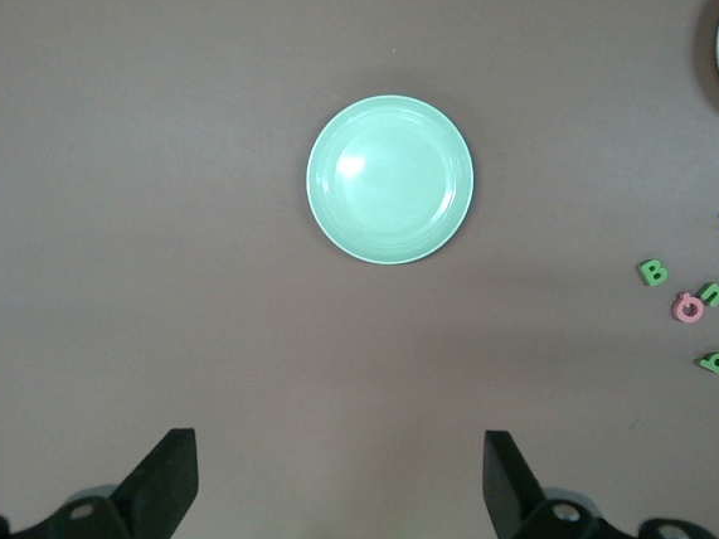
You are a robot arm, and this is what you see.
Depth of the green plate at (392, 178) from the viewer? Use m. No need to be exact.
0.61 metres
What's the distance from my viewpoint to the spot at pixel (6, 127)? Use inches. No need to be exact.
25 inches
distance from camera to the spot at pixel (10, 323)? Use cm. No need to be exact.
67 centimetres
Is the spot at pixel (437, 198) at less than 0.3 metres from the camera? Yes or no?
No
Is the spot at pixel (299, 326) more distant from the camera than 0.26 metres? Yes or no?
Yes
